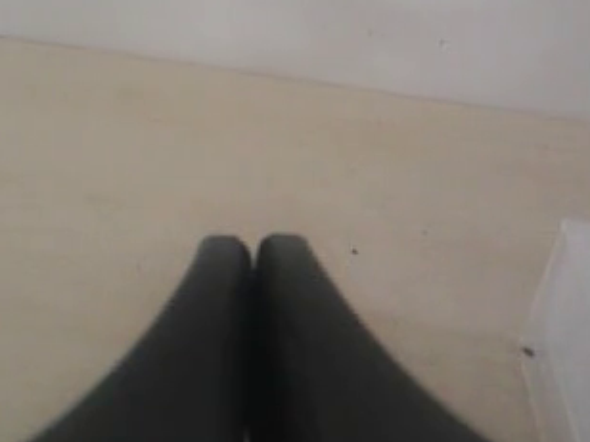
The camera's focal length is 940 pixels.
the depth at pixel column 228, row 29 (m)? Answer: The photo places pixel column 228, row 29 at a depth of 0.575 meters.
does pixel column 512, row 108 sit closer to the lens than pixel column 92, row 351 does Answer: nope
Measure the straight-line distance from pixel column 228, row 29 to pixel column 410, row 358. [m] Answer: The Euclidean distance from pixel column 228, row 29 to pixel column 410, row 358 measures 0.272 meters.
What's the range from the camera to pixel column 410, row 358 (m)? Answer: The camera sees pixel column 410, row 358 at a depth of 0.382 meters.
